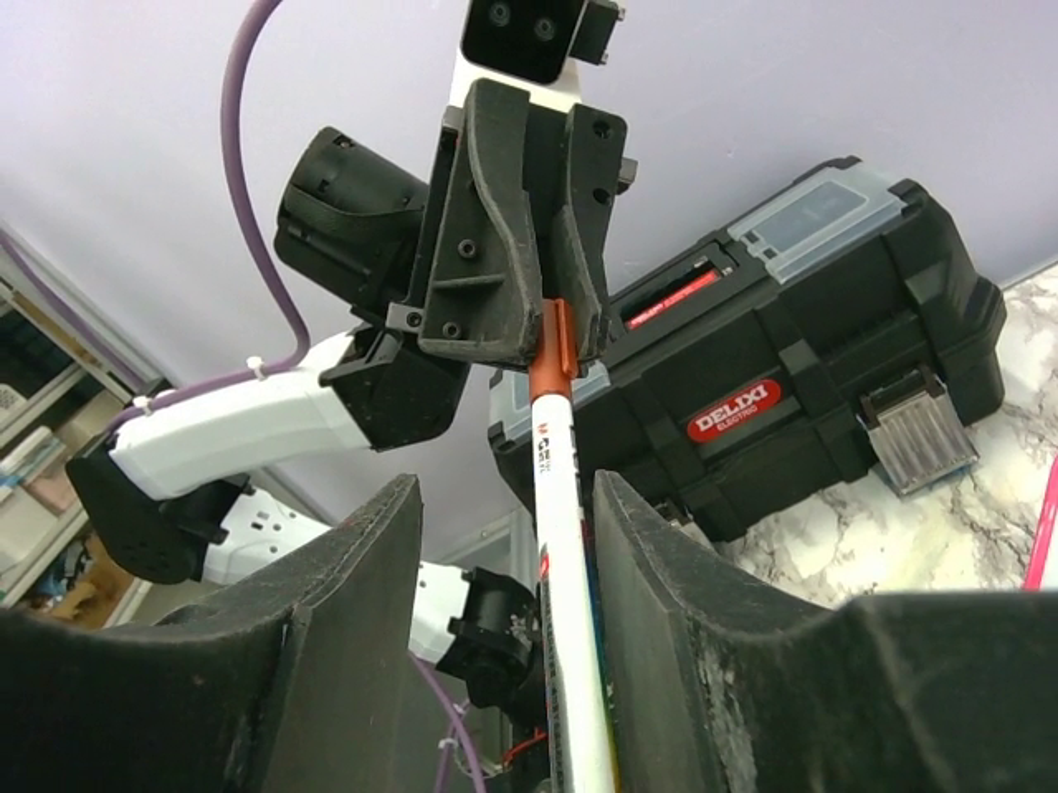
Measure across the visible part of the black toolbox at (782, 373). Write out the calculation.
Physical size ≈ 25.7 cm
Edges: (700, 240), (849, 480)
Size in the image = sqrt((849 - 700)^2 + (480 - 240)^2) = 282 px
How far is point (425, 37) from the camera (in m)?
0.568
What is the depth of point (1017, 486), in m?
0.485
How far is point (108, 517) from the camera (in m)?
0.443
